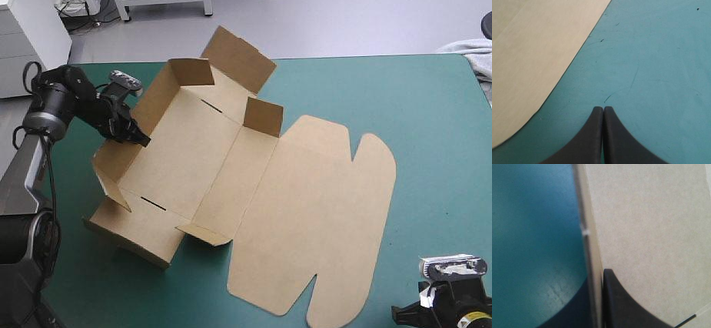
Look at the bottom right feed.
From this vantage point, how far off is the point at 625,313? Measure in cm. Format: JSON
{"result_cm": 6.7}
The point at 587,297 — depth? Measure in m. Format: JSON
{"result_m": 0.081}
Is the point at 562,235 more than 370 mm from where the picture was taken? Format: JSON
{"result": false}
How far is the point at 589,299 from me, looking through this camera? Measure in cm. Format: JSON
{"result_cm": 7.9}
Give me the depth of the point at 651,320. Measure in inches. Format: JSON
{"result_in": 2.4}
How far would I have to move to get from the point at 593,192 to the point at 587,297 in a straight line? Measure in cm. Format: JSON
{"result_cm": 16.6}
